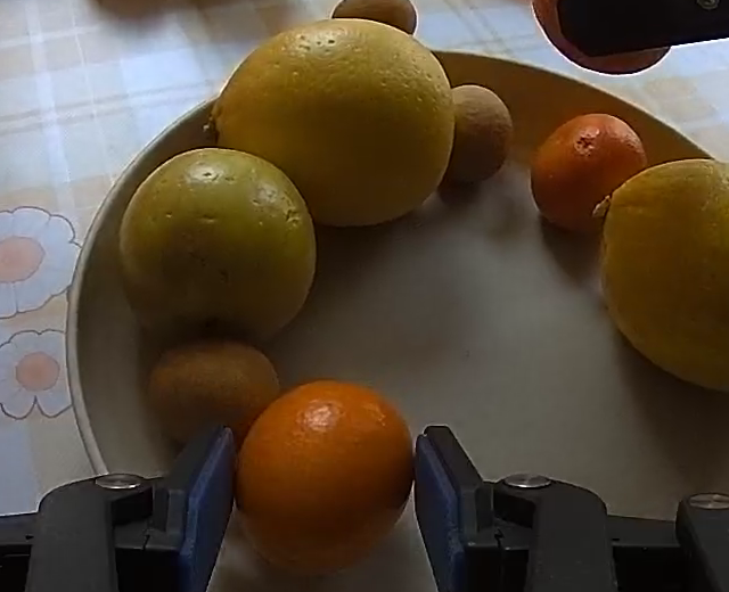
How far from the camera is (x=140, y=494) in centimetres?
10.6

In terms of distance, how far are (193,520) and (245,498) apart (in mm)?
41

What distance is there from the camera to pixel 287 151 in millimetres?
205

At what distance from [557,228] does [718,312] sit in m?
0.07

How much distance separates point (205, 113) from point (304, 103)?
3.7 cm

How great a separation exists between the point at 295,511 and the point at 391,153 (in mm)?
99

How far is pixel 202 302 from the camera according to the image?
0.18m

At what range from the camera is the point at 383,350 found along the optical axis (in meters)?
0.22

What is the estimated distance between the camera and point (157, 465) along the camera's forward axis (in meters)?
0.17

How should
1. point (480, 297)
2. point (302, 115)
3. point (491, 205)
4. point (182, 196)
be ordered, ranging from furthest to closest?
point (491, 205) > point (480, 297) > point (302, 115) > point (182, 196)

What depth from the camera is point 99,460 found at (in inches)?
6.37

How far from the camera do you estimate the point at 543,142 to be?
246 mm

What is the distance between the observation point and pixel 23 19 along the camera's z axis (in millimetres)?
289

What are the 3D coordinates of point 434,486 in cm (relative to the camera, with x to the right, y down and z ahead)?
(1.1, 2.9, 12.7)

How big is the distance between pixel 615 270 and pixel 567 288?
0.098 feet

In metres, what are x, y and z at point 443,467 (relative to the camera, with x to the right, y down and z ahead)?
(0.012, 0.026, 0.128)

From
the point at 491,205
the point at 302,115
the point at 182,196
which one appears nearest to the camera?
the point at 182,196

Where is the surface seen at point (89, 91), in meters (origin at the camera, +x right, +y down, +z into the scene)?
(-0.091, -0.068, 0.268)

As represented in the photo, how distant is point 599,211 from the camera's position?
23.5 cm

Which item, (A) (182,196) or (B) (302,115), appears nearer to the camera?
(A) (182,196)

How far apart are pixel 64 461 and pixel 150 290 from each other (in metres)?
0.05

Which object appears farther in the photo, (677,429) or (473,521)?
(677,429)

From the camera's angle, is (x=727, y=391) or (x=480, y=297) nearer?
(x=727, y=391)
